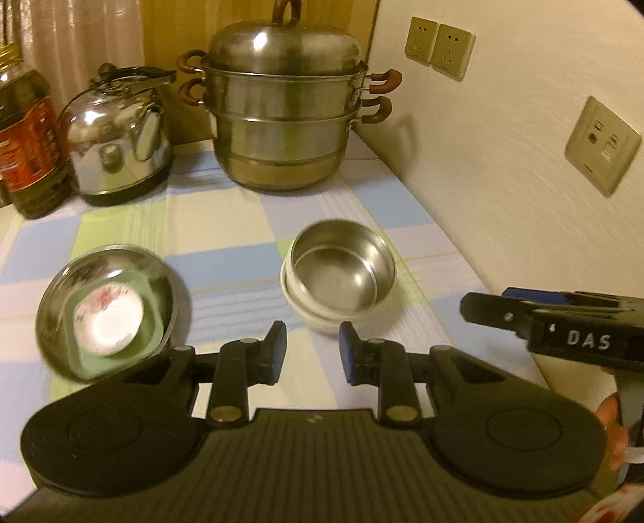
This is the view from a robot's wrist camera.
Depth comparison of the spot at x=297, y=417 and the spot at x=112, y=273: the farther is the spot at x=112, y=273.
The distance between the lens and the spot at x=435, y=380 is 8.1 cm.
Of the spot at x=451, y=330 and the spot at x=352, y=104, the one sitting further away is the spot at x=352, y=104.
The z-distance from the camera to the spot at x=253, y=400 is 28.7 cm.
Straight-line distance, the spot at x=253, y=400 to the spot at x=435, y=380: 25.7 cm.
